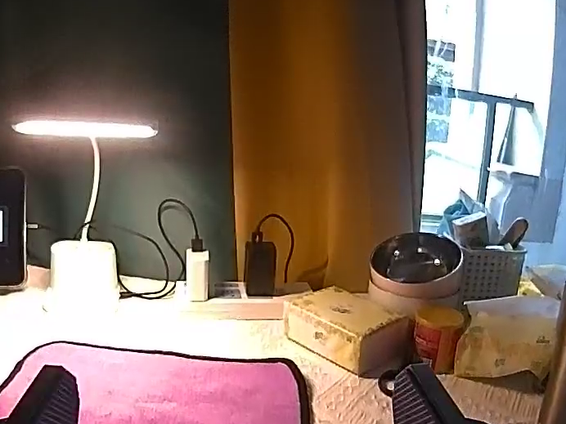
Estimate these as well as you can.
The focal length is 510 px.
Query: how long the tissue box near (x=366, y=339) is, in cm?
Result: My estimate is 15.4 centimetres.
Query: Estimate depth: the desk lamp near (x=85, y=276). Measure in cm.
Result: I'd estimate 66.6 centimetres.
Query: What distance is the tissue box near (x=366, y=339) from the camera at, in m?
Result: It's 0.519 metres away.
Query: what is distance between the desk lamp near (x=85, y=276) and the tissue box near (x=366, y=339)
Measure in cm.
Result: The distance is about 37.9 centimetres.
